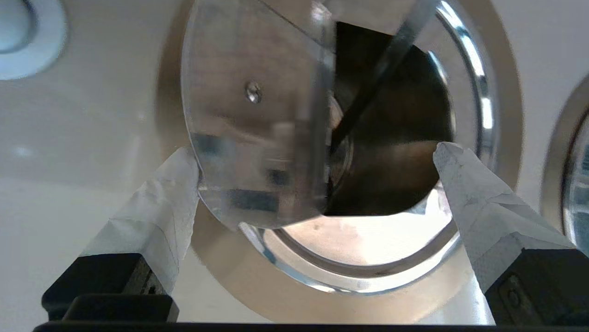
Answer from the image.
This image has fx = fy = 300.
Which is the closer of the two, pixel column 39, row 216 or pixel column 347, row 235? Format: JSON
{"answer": "pixel column 39, row 216"}
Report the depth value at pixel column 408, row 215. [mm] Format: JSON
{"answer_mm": 235}
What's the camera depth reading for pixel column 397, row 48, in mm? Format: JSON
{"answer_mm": 225}
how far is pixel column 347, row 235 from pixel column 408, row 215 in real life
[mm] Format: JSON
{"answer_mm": 54}
